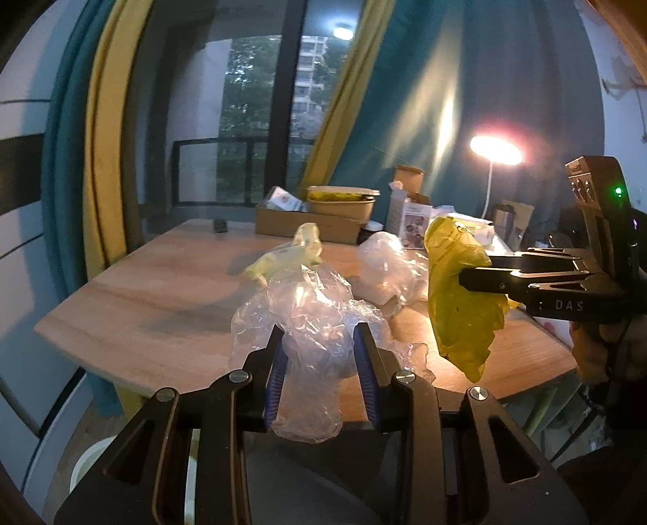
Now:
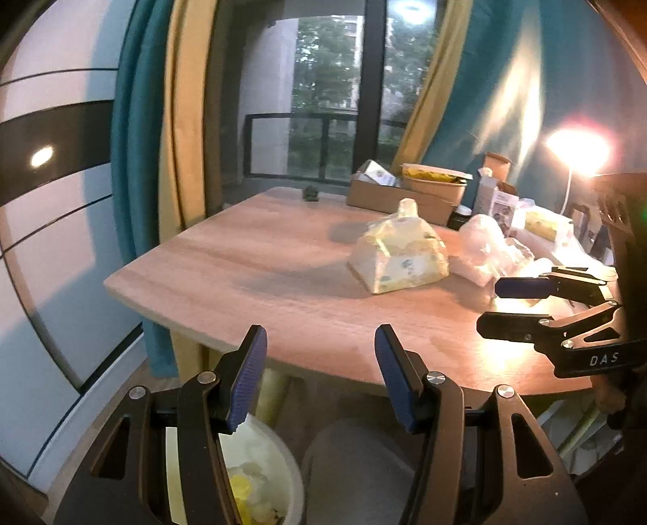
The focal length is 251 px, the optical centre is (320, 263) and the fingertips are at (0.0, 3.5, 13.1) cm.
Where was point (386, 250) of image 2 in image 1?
[266, 284]
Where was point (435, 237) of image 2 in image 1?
[321, 263]
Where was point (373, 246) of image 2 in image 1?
[253, 281]
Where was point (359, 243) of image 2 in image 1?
[242, 278]
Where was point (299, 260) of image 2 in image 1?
[192, 298]
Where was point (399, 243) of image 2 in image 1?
[281, 274]
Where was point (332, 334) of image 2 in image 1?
[211, 369]
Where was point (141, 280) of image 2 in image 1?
[62, 325]
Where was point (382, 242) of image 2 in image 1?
[262, 276]
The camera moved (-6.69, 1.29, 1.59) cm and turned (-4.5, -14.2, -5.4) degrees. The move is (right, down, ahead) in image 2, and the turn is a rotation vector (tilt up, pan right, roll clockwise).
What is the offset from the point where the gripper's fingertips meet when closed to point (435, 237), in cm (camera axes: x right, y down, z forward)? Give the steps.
In image 1: (321, 263)
Lens distortion: too large to triangulate
Depth by eye: about 30.2 cm
Right of the camera: about 14.9 cm
Down from the camera: about -3.4 cm
From the fingertips = (right, down, depth) - fingertips = (14.9, -3.4, 30.2) - (0.0, 3.5, 13.1) = (14.9, -6.9, 17.1) cm
Between the fingers? no
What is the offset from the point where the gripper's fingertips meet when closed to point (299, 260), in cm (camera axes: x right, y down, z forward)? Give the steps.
In image 1: (192, 298)
Lens distortion: too large to triangulate
Depth by eye: about 33.5 cm
Right of the camera = (x - centre x) * depth / focal length = (299 - 320) * 33.5 / 251 = -2.8 cm
Down from the camera = (y - centre y) * depth / focal length = (260 - 263) * 33.5 / 251 = -0.4 cm
From the fingertips = (right, down, depth) - fingertips = (-2.8, -0.4, 33.5) - (0.0, 3.5, 13.1) = (-2.8, -3.9, 20.4) cm
Between the fingers? no
